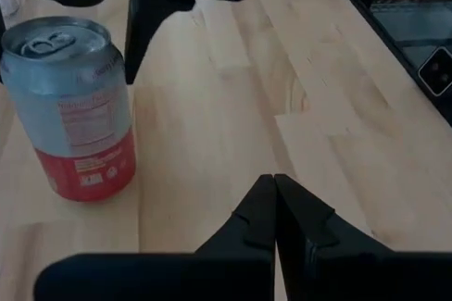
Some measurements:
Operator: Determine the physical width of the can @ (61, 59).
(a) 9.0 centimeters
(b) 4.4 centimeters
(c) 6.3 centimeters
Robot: c
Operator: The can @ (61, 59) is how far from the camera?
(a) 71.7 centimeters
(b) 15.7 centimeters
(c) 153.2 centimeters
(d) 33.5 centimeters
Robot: b
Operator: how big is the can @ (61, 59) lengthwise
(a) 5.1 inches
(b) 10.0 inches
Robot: a
